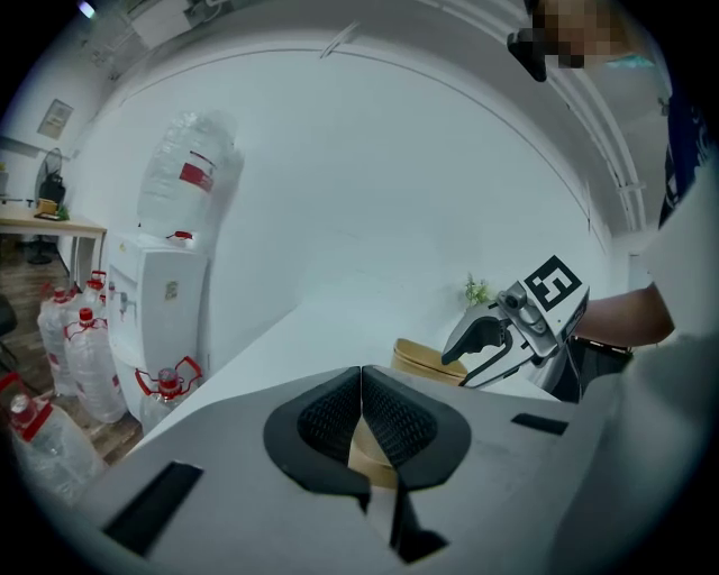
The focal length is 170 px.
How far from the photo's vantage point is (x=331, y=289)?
0.616m

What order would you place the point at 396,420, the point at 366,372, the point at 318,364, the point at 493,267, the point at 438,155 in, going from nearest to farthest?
the point at 396,420 → the point at 366,372 → the point at 318,364 → the point at 438,155 → the point at 493,267

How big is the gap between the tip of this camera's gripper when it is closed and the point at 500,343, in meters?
0.182

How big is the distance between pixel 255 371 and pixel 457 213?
0.832 m

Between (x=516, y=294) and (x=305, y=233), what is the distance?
0.612 m

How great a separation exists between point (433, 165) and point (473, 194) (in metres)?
0.229

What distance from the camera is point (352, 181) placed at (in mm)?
586

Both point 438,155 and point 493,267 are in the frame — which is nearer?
point 438,155

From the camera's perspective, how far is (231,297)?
584 millimetres

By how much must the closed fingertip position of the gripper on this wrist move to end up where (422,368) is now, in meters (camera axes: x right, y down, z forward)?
(0.115, 0.108, 0.189)

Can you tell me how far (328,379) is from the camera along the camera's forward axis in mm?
87

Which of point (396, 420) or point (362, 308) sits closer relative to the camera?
point (396, 420)

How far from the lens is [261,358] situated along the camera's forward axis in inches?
9.34

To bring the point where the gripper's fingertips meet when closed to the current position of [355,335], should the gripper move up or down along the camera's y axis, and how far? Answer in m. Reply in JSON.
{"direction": "down", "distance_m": 0.096}

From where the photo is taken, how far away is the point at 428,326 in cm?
66.4

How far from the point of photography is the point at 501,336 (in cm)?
17.6

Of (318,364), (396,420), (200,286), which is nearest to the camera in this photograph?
(396,420)

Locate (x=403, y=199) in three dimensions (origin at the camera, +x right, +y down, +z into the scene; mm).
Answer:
(174, -338, 609)

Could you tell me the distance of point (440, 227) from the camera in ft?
2.076

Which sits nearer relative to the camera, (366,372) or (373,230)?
(366,372)

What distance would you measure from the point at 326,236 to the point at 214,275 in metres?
0.494

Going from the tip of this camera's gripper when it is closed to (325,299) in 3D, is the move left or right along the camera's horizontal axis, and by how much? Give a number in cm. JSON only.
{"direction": "left", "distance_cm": 13.4}

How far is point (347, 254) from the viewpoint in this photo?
2.000ft

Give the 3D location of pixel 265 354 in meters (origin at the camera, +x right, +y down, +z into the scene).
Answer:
(-0.157, 0.116, 0.253)

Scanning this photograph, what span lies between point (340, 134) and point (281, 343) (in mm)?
787

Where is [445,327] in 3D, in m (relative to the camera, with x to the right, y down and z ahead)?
(0.369, 0.179, 0.673)

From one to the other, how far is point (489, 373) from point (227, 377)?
0.322 meters
